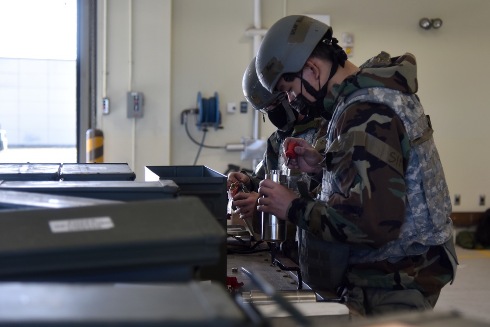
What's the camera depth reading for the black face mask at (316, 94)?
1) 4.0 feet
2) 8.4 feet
2)

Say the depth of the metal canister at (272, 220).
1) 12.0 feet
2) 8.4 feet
2)

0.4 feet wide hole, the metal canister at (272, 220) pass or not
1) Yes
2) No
1)

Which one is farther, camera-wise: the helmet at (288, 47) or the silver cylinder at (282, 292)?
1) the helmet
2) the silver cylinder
1)

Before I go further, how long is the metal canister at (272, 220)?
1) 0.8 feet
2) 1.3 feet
1)

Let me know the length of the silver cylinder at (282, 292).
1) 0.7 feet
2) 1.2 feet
1)

